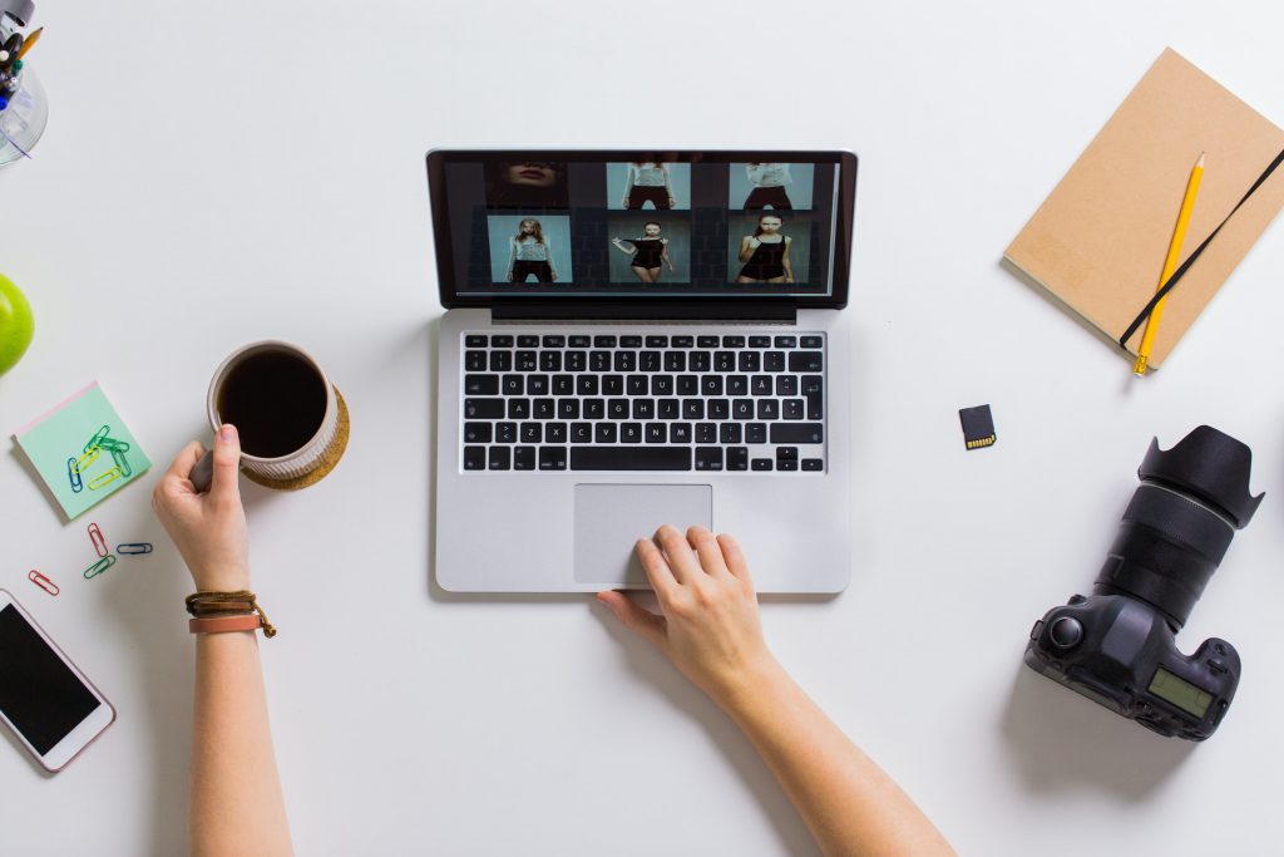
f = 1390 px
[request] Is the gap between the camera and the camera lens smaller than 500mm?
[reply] nope
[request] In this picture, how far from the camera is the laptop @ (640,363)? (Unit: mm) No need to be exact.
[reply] about 1045mm
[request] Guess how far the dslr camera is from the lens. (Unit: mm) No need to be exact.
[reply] about 1003mm
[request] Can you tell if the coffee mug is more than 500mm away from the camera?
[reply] yep
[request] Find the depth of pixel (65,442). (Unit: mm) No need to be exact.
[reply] about 1053mm
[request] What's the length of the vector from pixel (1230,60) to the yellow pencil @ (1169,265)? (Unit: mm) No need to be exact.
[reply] about 173mm
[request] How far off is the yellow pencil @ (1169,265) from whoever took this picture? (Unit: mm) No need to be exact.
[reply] about 1063mm
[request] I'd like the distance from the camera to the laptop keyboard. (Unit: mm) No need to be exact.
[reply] about 1041mm
